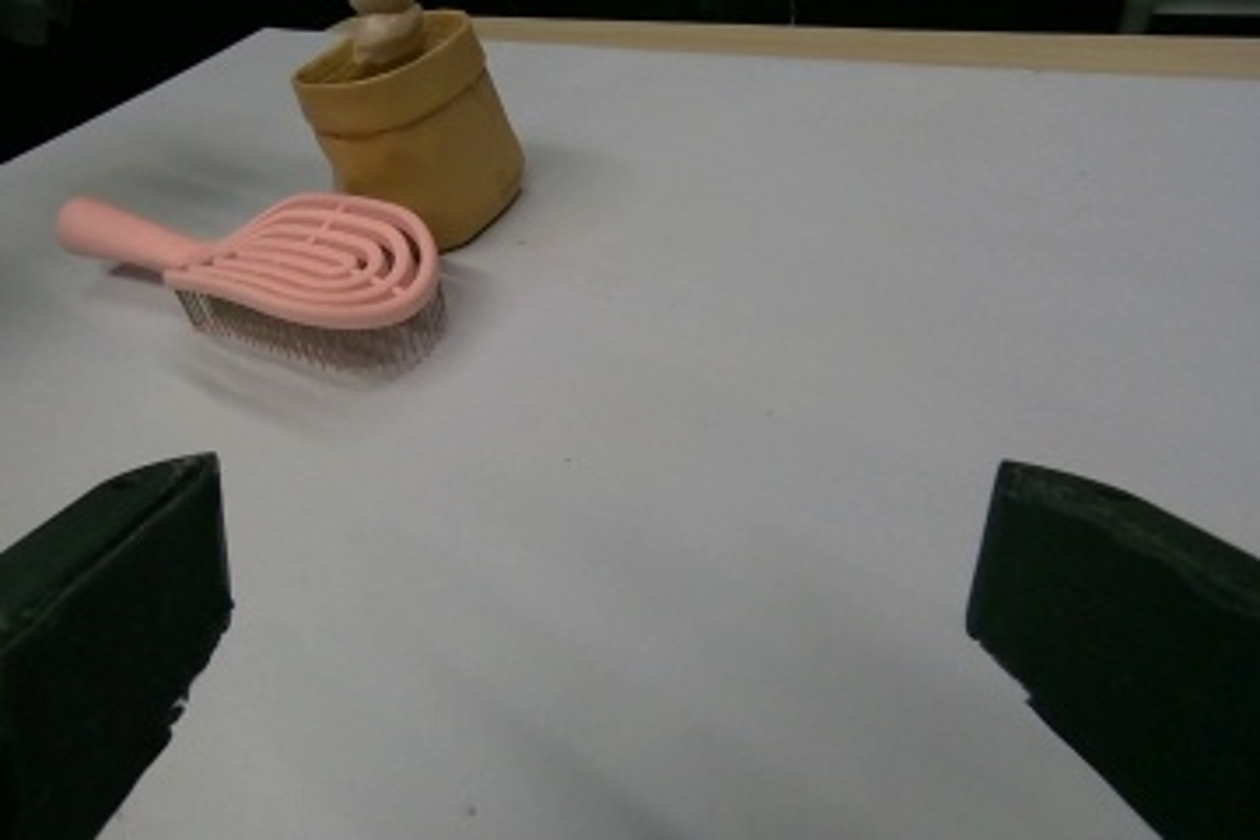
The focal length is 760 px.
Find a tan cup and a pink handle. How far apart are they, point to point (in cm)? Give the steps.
Tan cup: pixel (414, 134), depth ~ 29.1 cm
Pink handle: pixel (103, 232), depth ~ 35.0 cm
Gap in the image plane ~ 15.4 cm
Depth gap = 35.0 - 29.1 = 5.9 cm
Straight-line distance = sqrt(gap in the image plane**2 + depth gap**2) = sqrt(15.4**2 + 5.9**2) = 16.5 cm
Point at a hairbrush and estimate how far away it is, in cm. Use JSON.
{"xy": [313, 288], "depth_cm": 27.0}
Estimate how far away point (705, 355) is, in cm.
24.8
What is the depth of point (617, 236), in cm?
30.9
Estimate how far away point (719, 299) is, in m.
0.267
